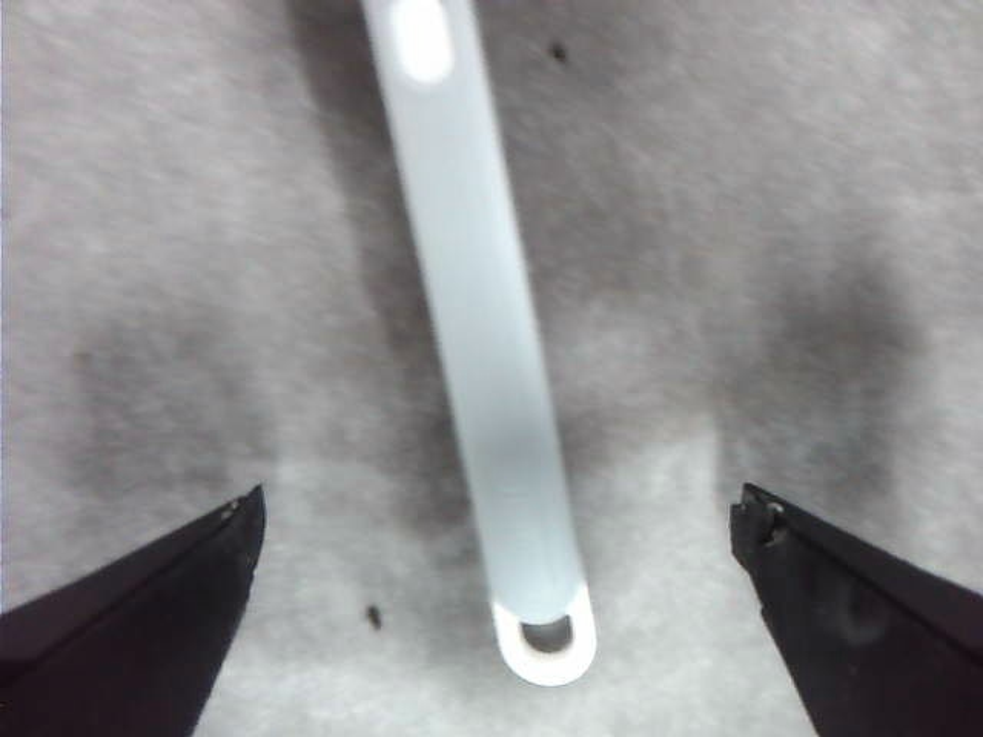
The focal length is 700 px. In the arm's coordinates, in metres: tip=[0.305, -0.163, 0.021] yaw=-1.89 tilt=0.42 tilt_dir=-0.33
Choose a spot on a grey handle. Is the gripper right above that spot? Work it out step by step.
Grey handle: at (469, 323)
Going straight down, the gripper lands at: (502, 510)
Gap right in the image ≈ -0.007 m
Gap up in the image ≈ 0.036 m
Image right, in the arm's axes = (cos(yaw), sin(yaw)) = (cos(-1.89), sin(-1.89)) = (-0.314, -0.949)
Image up, in the arm's axes = (-sin(yaw), cos(yaw)) = (0.949, -0.314)
Move = gap right * image right + gap up * image up = -0.007 * (-0.314, -0.949) + 0.036 * (0.949, -0.314) = (0.036, -0.005) m
Goal = tip + move = (0.305, -0.163) + (0.036, -0.005) = (0.341, -0.168) m
Length of the move = sqrt(0.036^2 + (-0.005)^2) = 0.036 m
Lined up (within 0.02 m)? 0.036 >= 0.02, so no
